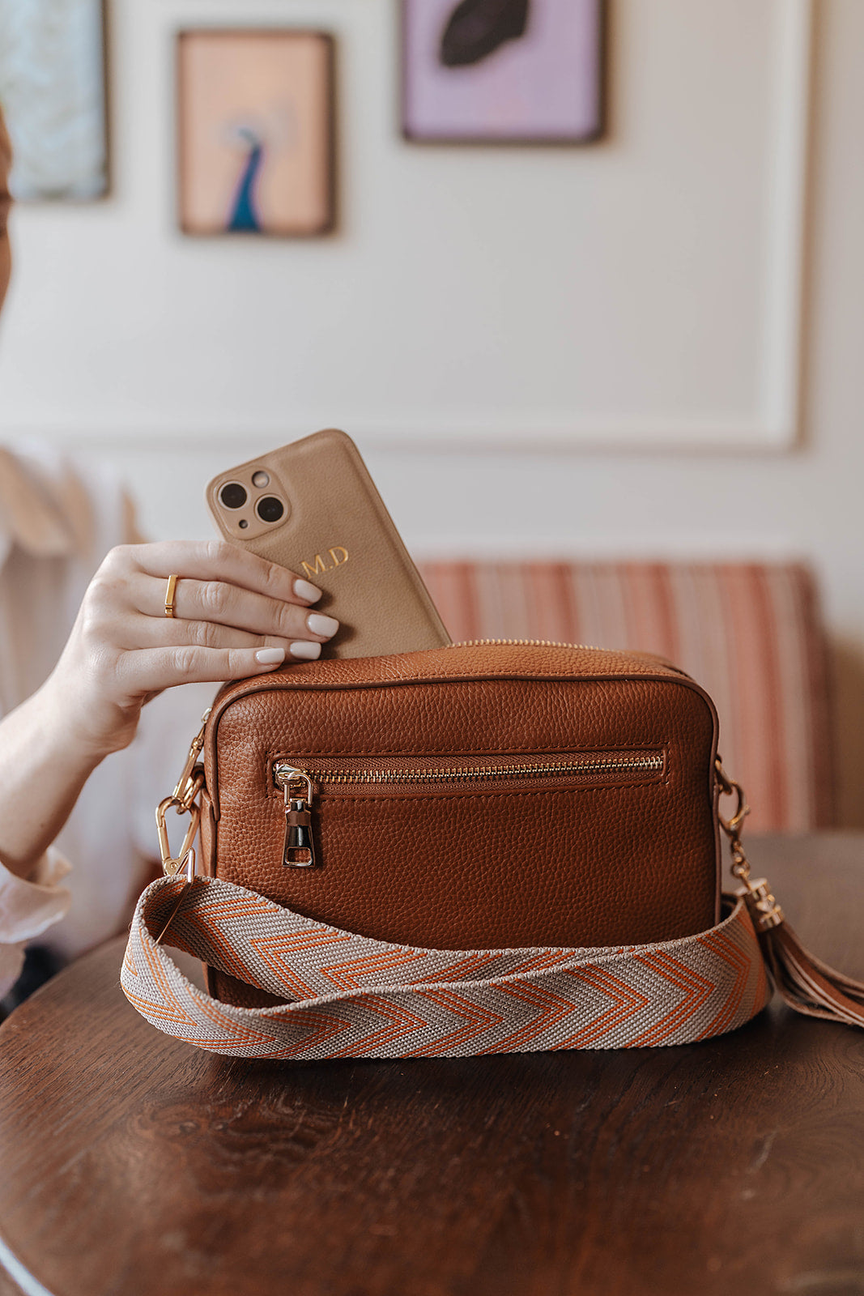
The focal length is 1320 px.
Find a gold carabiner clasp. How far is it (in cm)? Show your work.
Location: (163, 833)
Edges: (171, 876), (179, 800)
Apparent size = √((179 - 171)² + (876 - 800)²) = 76 px
Real size ≈ 3.1 cm
Distance from the camera = focal length × real size / apparent size = 1320 × 3.1 / 76 = 53.8 cm
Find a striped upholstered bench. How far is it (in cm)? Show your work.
Location: (701, 639)
Edges: (429, 561), (825, 721)
Apparent size = √((825 - 429)² + (721 - 561)²) = 427 px
Real size ≈ 40.5 cm
Distance from the camera = focal length × real size / apparent size = 1320 × 40.5 / 427 = 125.2 cm
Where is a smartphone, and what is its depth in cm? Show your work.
Location: (330, 542)
Edges: (255, 459), (427, 645)
Apparent size = √((427 - 255)² + (645 - 459)²) = 253 px
Real size ≈ 10.7 cm
Distance from the camera = focal length × real size / apparent size = 1320 × 10.7 / 253 = 55.8 cm
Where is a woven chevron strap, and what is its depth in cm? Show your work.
Location: (427, 986)
Edges: (125, 971), (768, 997)
Apparent size = √((768 - 125)² + (997 - 971)²) = 644 px
Real size ≈ 25.2 cm
Distance from the camera = focal length × real size / apparent size = 1320 × 25.2 / 644 = 51.7 cm
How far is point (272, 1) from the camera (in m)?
1.24
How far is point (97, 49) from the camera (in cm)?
123.4
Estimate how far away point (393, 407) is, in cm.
130.8
